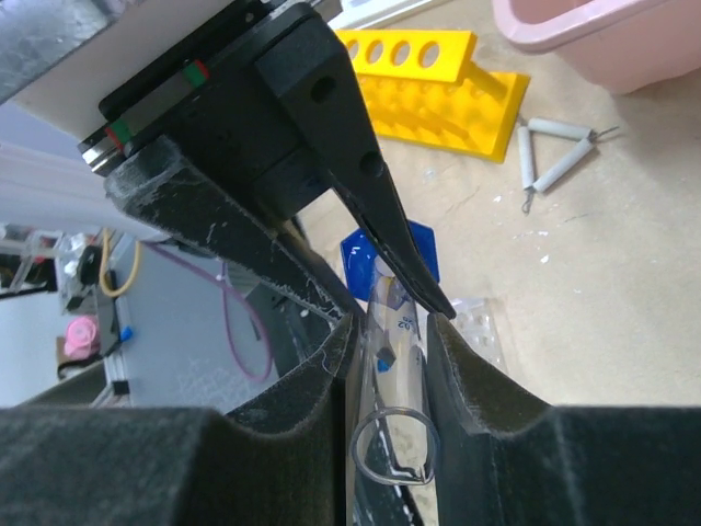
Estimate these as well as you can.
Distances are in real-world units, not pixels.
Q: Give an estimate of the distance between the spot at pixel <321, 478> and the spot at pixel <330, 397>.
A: 0.7 in
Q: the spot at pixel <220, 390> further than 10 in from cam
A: yep
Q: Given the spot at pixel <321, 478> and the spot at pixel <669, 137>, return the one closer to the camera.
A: the spot at pixel <321, 478>
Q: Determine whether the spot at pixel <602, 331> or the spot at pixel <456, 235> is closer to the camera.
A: the spot at pixel <602, 331>
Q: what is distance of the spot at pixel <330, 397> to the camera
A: 3.2 in
